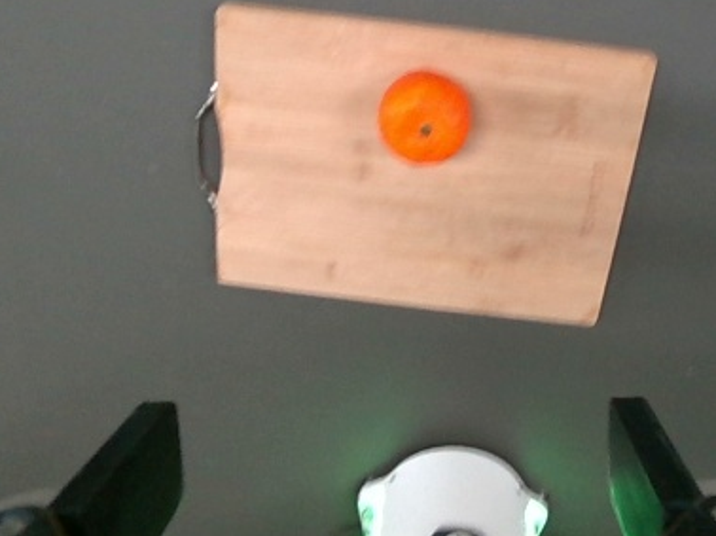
Splitting the photo down the middle, which half would be wrong to throw away if the part of the cutting board seen at (502,228) is needed, right or left?
Answer:
Right.
Sweeping your eyes across from the left edge, would the cutting board seen at (502,228) be seen after or before the midpoint?
Answer:
After.
